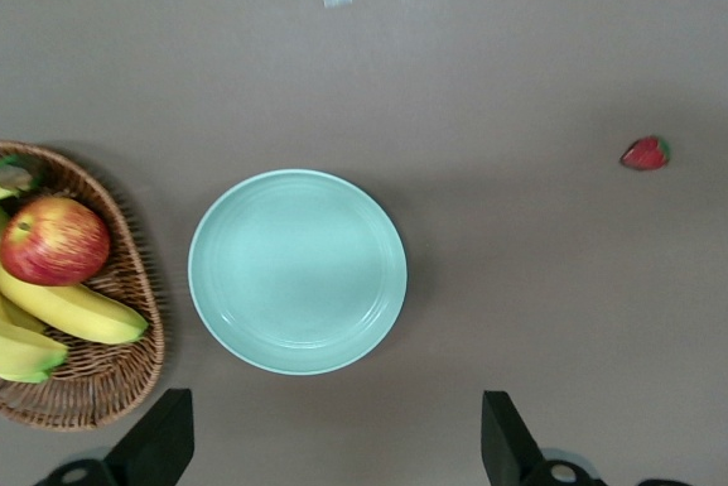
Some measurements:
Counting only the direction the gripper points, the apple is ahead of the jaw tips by 218 millimetres.
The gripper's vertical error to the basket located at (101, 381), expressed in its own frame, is 130 millimetres down.
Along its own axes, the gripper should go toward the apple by 236 millimetres to the left and 23 millimetres up.
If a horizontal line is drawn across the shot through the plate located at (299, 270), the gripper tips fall below it.
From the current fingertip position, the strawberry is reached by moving 260 millimetres to the right, 93 millimetres up and 282 millimetres forward.
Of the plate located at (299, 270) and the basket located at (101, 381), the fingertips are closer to the plate.
